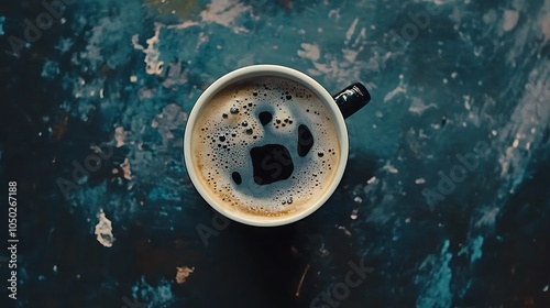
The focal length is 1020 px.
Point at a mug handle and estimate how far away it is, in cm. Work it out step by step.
Pixel: (352, 99)
Edge pixels: (338, 107), (366, 89)
Span in the image = sqrt((366 - 338)^2 + (107 - 89)^2) = 33 px
Real span: about 1.8 cm
Depth = focal length * real span / span in the image = 1020 * 1.8 / 33 = 55.6 cm
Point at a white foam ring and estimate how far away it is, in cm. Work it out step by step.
Pixel: (262, 135)
Edge pixels: (194, 139), (339, 153)
Span in the image = sqrt((339 - 194)^2 + (153 - 139)^2) = 146 px
Real span: about 7.9 cm
Depth = focal length * real span / span in the image = 1020 * 7.9 / 146 = 55.2 cm
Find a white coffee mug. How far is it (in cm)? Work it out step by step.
Pixel: (333, 107)
Edge pixels: (193, 182), (364, 89)
Span in the image = sqrt((364 - 193)^2 + (182 - 89)^2) = 195 px
Real span: about 10.3 cm
Depth = focal length * real span / span in the image = 1020 * 10.3 / 195 = 53.9 cm
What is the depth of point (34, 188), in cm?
59.0
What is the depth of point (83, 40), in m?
0.588
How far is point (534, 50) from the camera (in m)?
0.591
